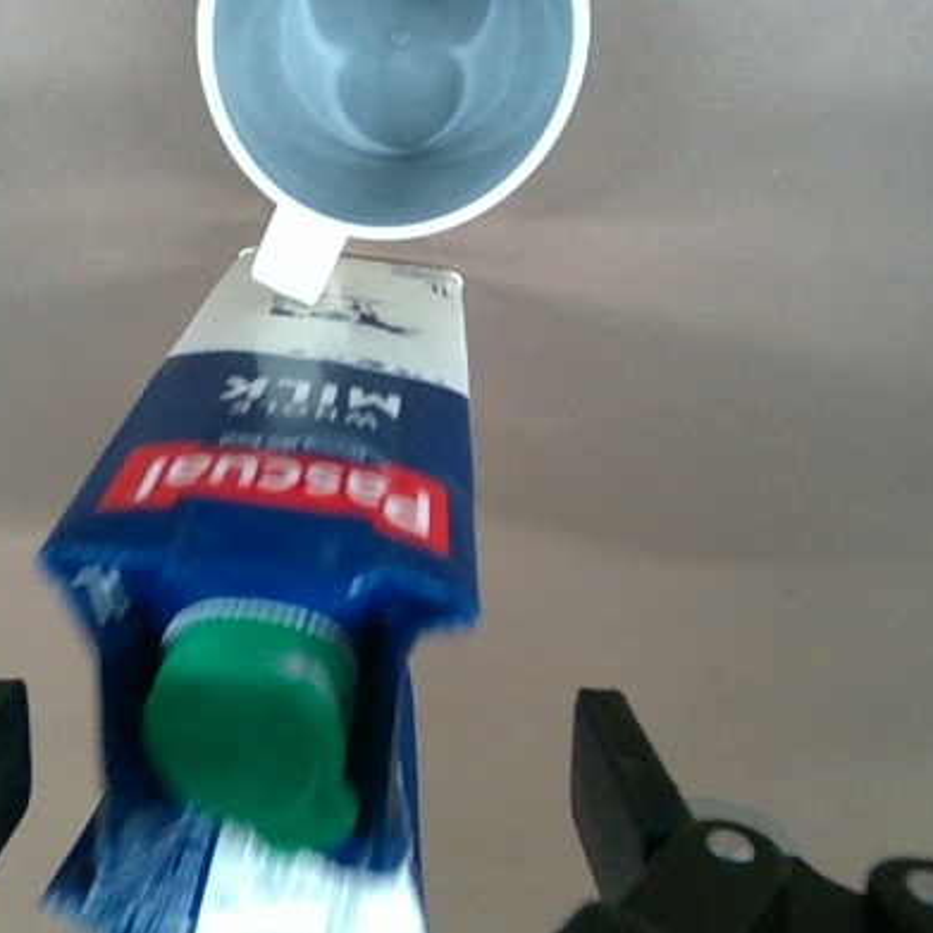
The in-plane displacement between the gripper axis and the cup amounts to 21 mm right and 162 mm up.
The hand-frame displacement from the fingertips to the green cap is 6 mm left, 17 mm up and 30 mm back.
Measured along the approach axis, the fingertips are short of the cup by 125 mm.
